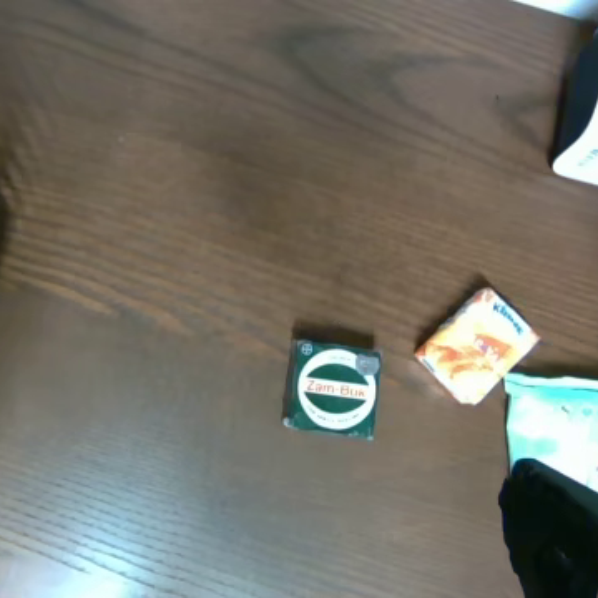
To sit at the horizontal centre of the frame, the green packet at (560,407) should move left.
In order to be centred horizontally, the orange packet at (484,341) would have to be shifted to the left.
